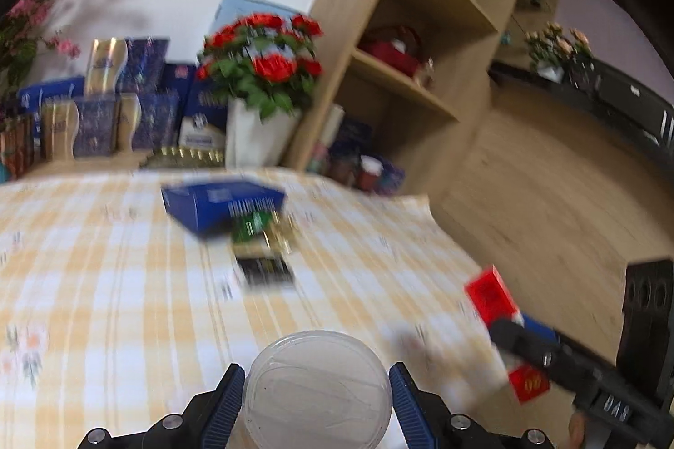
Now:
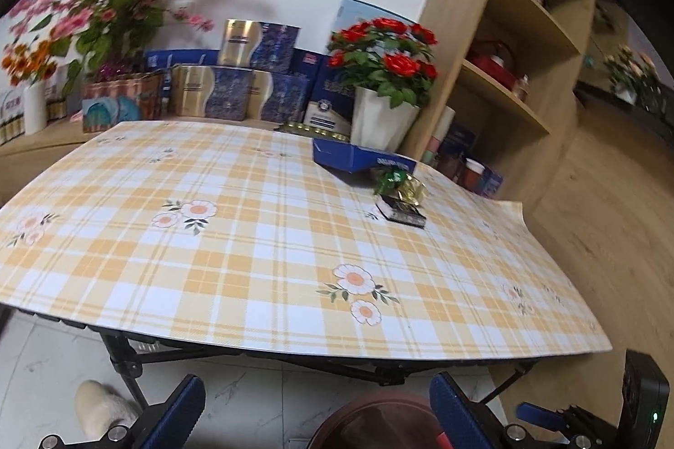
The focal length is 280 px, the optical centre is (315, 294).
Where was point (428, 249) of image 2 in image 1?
[295, 320]
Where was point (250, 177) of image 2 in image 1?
[86, 269]
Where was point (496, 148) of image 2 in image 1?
[396, 140]
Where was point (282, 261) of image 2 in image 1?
[113, 405]
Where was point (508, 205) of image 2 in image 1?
[412, 202]
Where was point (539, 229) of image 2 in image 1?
[450, 222]
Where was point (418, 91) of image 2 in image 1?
[296, 95]
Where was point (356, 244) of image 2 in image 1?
[197, 351]
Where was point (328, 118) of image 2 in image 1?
[204, 135]
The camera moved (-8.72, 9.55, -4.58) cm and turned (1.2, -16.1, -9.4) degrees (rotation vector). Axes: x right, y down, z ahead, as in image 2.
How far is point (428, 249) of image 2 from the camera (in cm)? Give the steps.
In image 1: (295, 320)
Lens distortion: too large to triangulate
Estimated depth ≈ 33.6 cm
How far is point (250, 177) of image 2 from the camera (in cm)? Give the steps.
In image 1: (86, 269)
Lens distortion: too large to triangulate
Estimated depth ≈ 34.1 cm
